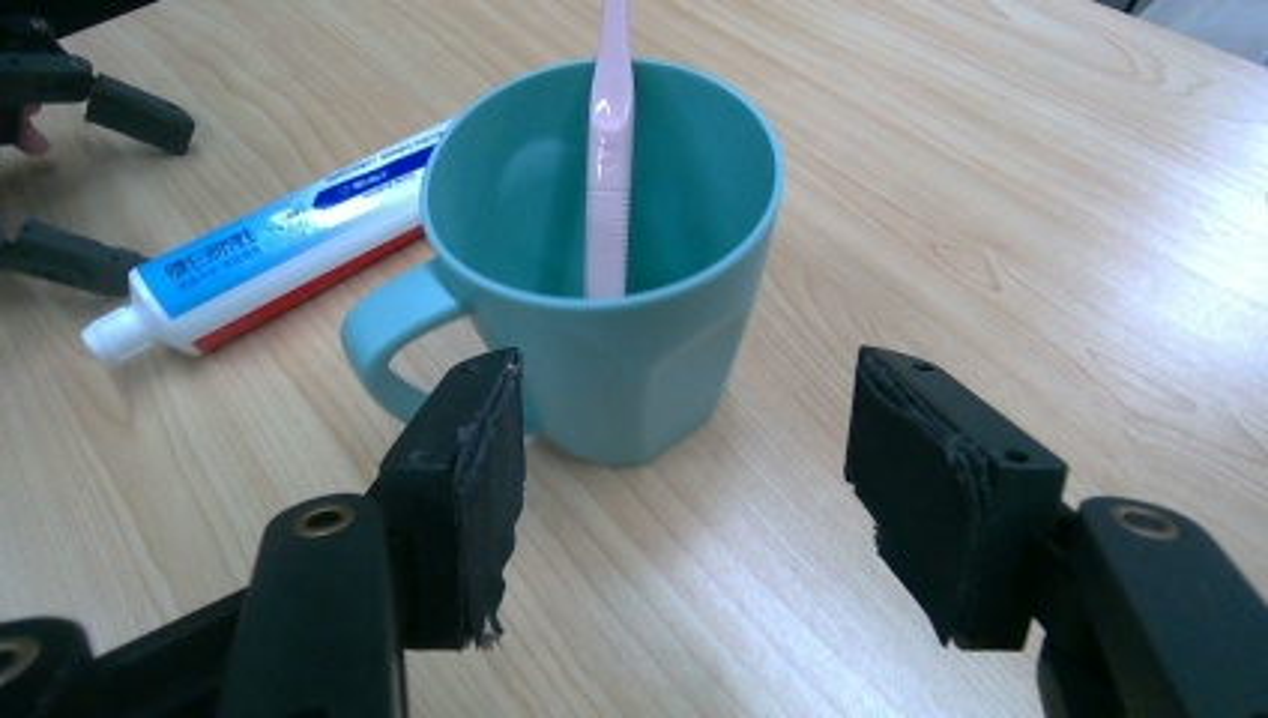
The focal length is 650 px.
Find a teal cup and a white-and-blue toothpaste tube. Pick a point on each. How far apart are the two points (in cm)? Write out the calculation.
Teal cup: at (626, 354), depth: about 15.1 cm
White-and-blue toothpaste tube: at (207, 291), depth: about 23.4 cm
Gap in the image plane: about 15.4 cm
Depth gap = 23.4 - 15.1 = 8.3 cm
Total distance = sqrt(gap in the image plane^2 + depth gap^2) = sqrt(15.4^2 + 8.3^2) = 17.5 cm
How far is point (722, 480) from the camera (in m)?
0.218
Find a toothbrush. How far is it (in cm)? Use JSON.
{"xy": [608, 154], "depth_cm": 17.8}
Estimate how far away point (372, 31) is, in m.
0.375
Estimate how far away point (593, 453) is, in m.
0.213
